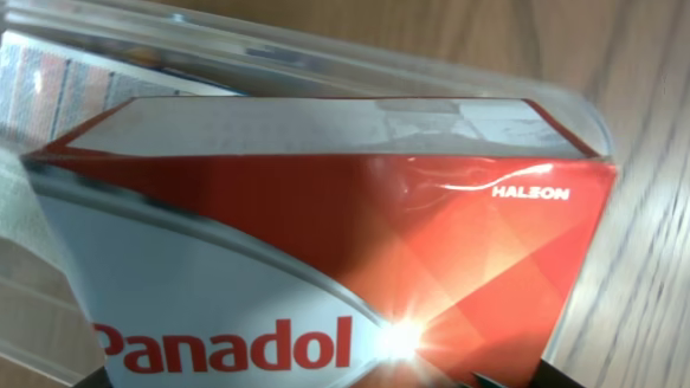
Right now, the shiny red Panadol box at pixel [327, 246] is 0.05 meters from the gripper tips.
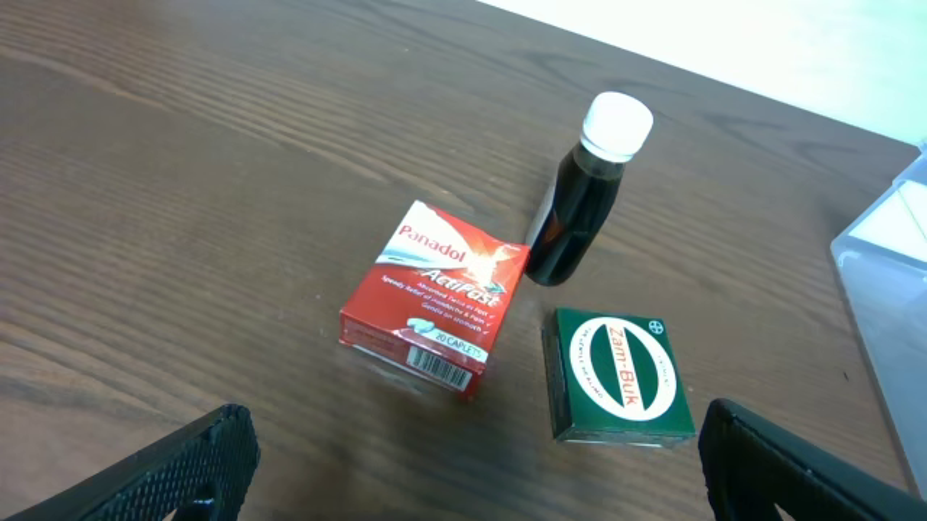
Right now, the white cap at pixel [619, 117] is 0.18 meters from the gripper tips.
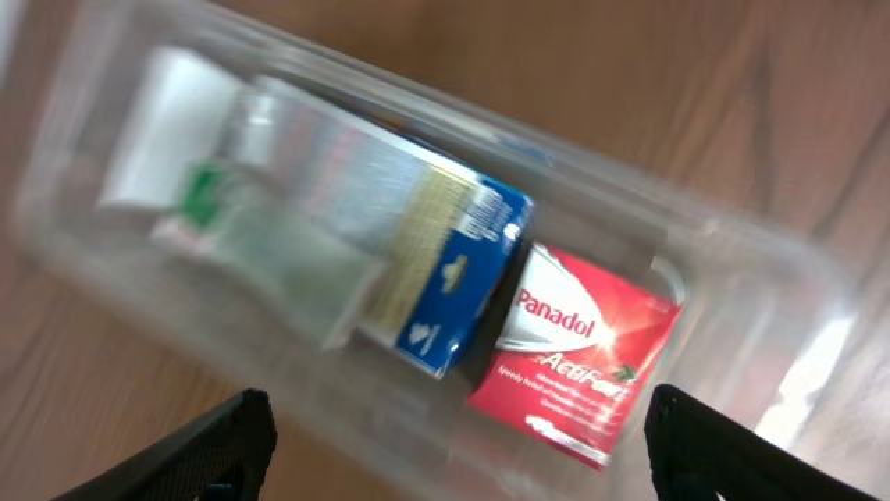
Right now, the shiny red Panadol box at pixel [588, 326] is 0.13 meters from the gripper tips.
